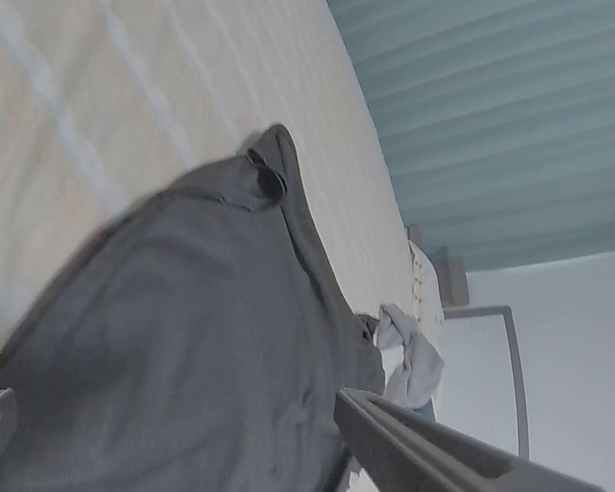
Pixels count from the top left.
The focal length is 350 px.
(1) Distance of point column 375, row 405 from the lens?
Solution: 9.2 cm.
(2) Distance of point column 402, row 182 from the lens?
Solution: 179.1 cm.
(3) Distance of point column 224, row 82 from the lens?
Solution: 28.7 cm.
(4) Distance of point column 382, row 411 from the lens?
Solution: 8.9 cm.
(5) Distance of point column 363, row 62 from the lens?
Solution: 144.2 cm.
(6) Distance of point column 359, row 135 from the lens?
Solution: 92.0 cm.
